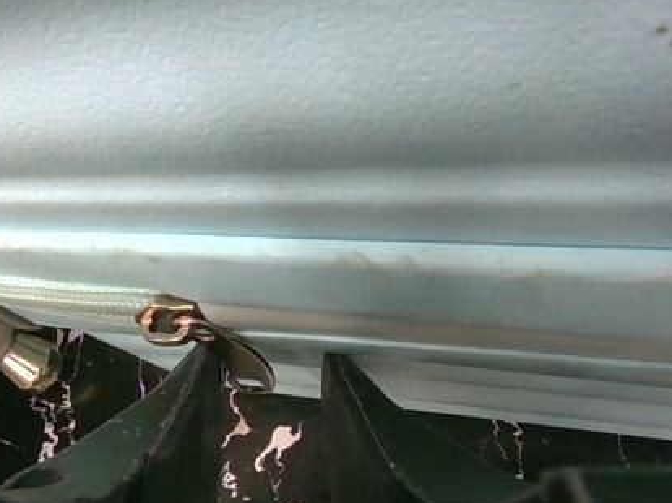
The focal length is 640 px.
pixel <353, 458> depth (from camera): 0.10 m.
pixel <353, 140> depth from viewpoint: 0.08 m.
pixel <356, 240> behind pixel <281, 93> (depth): 0.02 m.
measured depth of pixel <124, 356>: 0.28 m.
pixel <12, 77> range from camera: 0.08 m.
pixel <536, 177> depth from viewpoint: 0.08 m.
